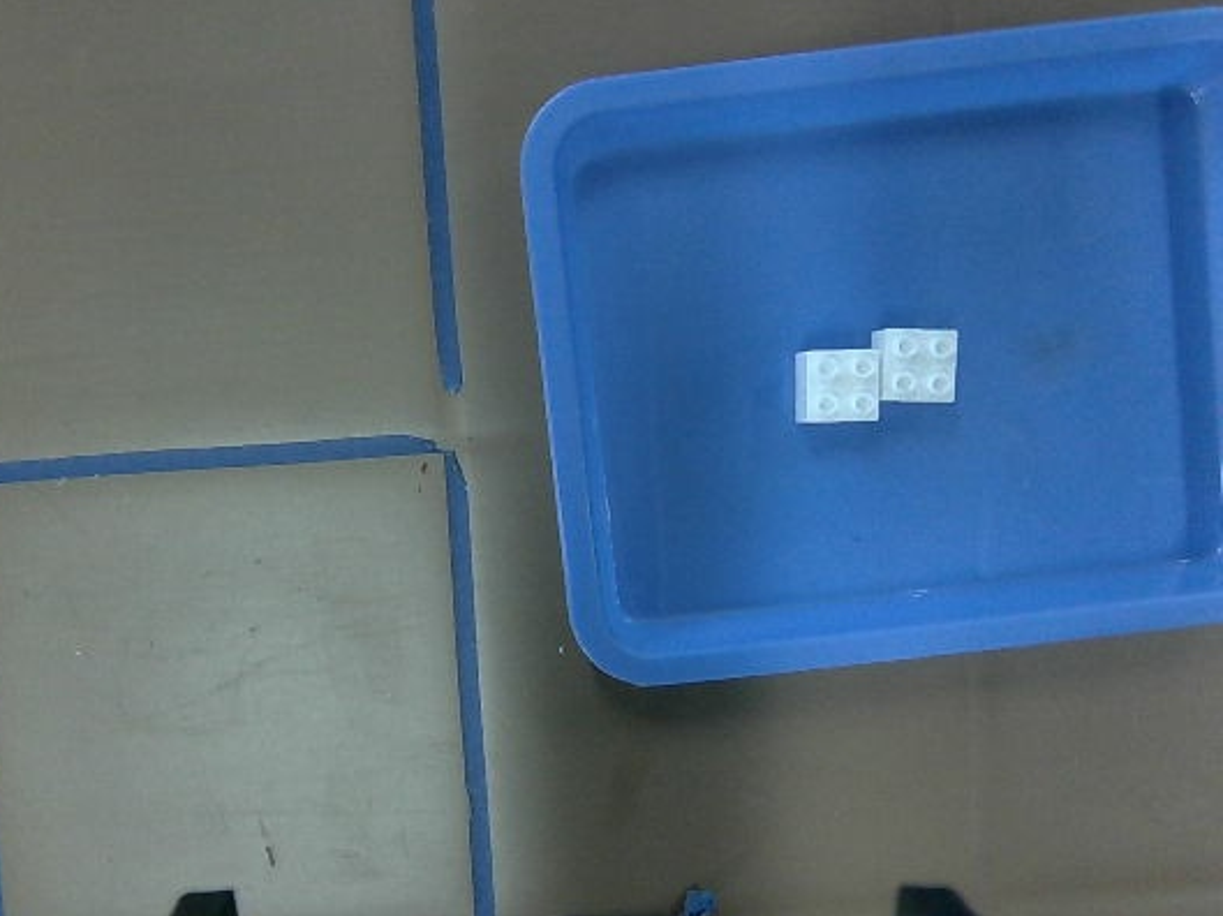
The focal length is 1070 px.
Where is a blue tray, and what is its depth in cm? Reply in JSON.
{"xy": [1009, 188], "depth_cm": 48.7}
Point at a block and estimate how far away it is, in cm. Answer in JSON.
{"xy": [835, 378], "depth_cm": 47.7}
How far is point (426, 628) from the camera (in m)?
0.511
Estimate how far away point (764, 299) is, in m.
0.494
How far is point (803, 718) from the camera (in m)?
0.512
